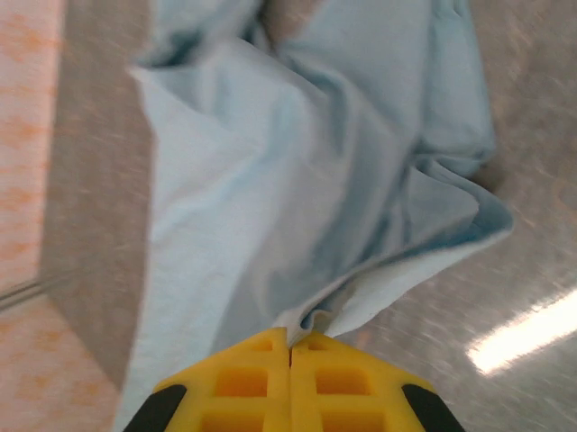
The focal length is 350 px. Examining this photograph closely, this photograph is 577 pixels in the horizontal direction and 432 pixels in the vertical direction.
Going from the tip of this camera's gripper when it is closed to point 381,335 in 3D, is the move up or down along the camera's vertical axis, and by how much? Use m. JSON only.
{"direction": "down", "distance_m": 0.074}

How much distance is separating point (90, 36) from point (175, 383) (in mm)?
472

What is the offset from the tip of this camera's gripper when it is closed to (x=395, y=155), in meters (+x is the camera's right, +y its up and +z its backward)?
(0.071, 0.075, -0.151)

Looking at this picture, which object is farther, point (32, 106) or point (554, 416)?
point (32, 106)

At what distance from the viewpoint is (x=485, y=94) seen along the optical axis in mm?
217

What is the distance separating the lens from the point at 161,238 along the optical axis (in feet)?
1.281

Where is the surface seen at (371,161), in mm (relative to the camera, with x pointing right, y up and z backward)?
(57, 37, -253)

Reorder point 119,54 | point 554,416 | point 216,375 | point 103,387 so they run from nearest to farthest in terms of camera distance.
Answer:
point 216,375 → point 554,416 → point 119,54 → point 103,387

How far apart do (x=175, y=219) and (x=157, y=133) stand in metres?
0.089

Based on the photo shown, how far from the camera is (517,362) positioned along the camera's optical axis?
0.255 metres

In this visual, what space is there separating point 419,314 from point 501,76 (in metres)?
0.184

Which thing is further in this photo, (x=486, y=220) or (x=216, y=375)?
(x=486, y=220)

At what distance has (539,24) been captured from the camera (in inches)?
7.64

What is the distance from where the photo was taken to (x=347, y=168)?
0.259 metres

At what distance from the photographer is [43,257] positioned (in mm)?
695

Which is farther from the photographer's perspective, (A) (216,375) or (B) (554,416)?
(B) (554,416)

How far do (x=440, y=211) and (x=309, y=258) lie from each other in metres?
0.113

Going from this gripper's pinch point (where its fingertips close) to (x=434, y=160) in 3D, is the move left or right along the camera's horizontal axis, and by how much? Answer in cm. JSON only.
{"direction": "right", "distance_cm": 9.5}

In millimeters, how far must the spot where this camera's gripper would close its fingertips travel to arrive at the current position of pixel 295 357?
21

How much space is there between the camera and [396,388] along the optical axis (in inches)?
2.43

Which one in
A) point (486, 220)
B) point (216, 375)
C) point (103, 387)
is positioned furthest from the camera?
point (103, 387)

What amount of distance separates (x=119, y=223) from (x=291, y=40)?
0.363m

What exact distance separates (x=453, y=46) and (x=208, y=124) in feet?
0.622

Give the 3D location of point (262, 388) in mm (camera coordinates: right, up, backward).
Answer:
(-6, -36, -71)

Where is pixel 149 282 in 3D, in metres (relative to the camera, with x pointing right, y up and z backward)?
(-0.172, -0.083, -0.423)

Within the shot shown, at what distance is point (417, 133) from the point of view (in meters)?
0.237

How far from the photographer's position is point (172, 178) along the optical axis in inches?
14.01
